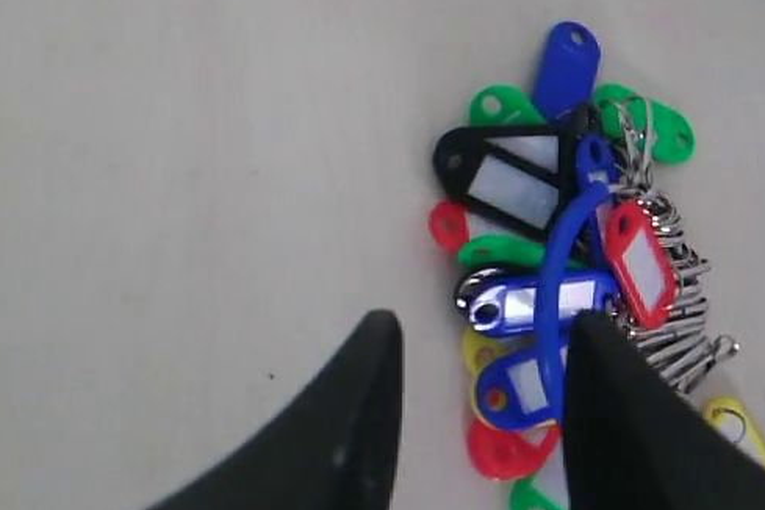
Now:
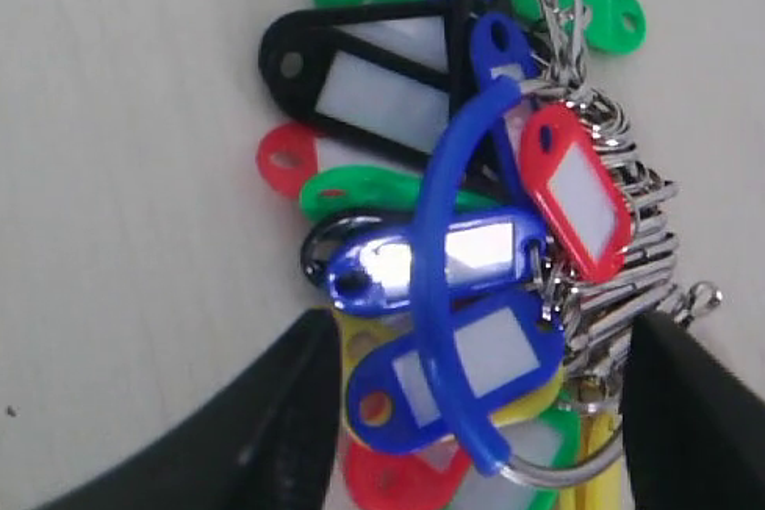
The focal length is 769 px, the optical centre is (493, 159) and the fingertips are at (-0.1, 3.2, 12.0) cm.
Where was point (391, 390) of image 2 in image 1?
[505, 388]
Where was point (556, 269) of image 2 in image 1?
[621, 317]
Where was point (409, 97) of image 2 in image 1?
[531, 189]
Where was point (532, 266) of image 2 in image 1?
[606, 312]
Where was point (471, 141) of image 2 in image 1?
[577, 223]
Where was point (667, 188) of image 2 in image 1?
[703, 265]
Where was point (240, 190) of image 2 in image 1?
[415, 243]
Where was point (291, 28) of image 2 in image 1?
[456, 138]
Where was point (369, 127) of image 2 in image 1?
[502, 207]
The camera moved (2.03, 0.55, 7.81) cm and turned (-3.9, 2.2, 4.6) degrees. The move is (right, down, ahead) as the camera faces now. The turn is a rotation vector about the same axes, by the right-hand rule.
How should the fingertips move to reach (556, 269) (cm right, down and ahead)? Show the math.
Match in image 1: (621, 317)
Lens distortion: small
With the camera's turn undone = (621, 317) rotated by (3.9, -2.2, -4.6) degrees = (600, 253)
Parallax in x = 600 - 556 = 44 px
Pixels from centre = 600 - 493 = 107 px
Depth = (focal length * move right - pixels from centre * move ahead) / parallax = (769 * 2.03 - 107 * 7.81) / 44 = (1561.07 - 835.67) / 44 = 725.4 / 44 = 16.5 cm
Right of the camera = (x - centre x) * depth / focal length = (556 - 493) * 16.5 / 769 = 1.4 cm
Down from the camera = (y - centre y) * depth / focal length = (269 - 159) * 16.5 / 769 = 2.4 cm
Offset = (right, down, depth) - fingertips = (1.4, 2.4, 16.5) - (-0.1, 3.2, 12.0) = (1.5, -0.8, 4.5) cm
Between the fingers? no
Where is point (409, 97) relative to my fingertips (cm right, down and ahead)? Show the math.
Match in image 1: (531, 189)
Lens distortion: small
With the camera's turn undone = (531, 189) rotated by (3.9, -2.2, -4.6) degrees = (502, 135)
Parallax in x = 502 - 409 = 93 px
Pixels from centre = 502 - 493 = 9 px
Depth = (focal length * move right - pixels from centre * move ahead) / parallax = (769 * 2.03 - 9 * 7.81) / 93 = (1561.07 - 70.29) / 93 = 1490.78 / 93 = 16.0 cm
Right of the camera = (x - centre x) * depth / focal length = (409 - 493) * 16.0 / 769 = -1.7 cm
Down from the camera = (y - centre y) * depth / focal length = (97 - 159) * 16.0 / 769 = -1.3 cm
Offset = (right, down, depth) - fingertips = (-1.7, -1.3, 16.0) - (-0.1, 3.2, 12.0) = (-1.6, -4.5, 4.0) cm
Between the fingers? no
